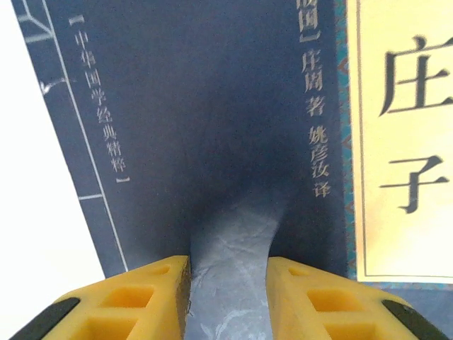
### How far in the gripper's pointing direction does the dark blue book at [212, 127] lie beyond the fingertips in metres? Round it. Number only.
0.01

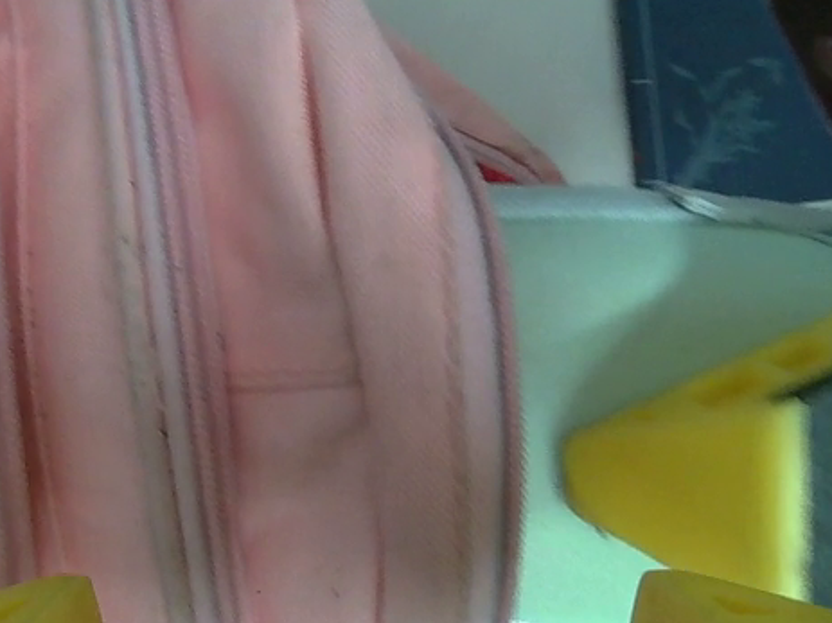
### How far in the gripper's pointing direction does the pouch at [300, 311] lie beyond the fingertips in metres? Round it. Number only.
0.02

